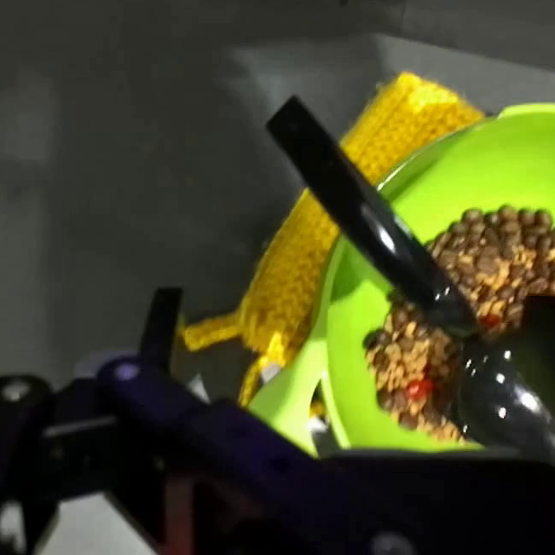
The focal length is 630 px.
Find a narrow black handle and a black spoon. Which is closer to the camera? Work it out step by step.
Narrow black handle: pixel (381, 236), depth ~ 23.5 cm
Black spoon: pixel (499, 413), depth ~ 29.1 cm
Depths: 23.5 < 29.1
Answer: narrow black handle
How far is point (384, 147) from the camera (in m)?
0.323
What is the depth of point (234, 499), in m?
0.082
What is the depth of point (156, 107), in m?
0.346
